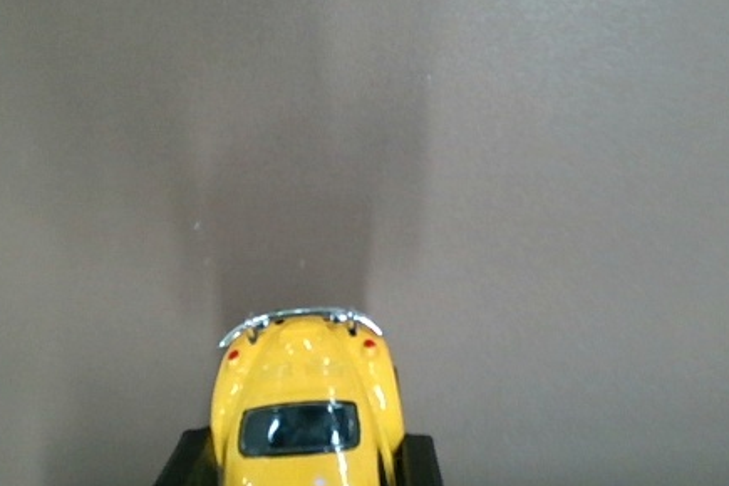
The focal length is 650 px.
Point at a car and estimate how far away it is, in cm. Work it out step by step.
Pixel: (307, 428)
Endpoints: (221, 474), (394, 469)
Size in pixels = sqrt((394 - 221)^2 + (474 - 469)^2) = 173 px
Physical size ≈ 3.8 cm
Depth = focal length * physical size / size in pixels = 650 * 3.8 / 173 = 14.3 cm
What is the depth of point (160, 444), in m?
0.219
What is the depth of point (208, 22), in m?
0.205
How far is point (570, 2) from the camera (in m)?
0.202
